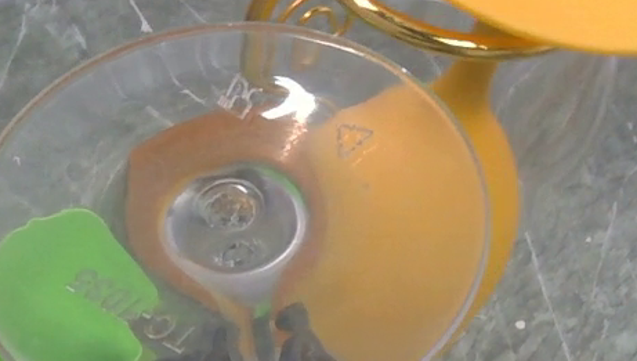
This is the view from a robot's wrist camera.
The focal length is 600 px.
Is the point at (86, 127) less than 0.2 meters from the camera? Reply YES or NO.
YES

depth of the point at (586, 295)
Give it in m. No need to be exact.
The camera is 0.45 meters from the point at (586, 295).

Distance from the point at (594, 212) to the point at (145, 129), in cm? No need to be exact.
Straight line: 47 centimeters.

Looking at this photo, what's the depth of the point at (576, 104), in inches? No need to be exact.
Its depth is about 22 inches.

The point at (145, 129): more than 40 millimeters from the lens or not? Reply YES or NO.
YES

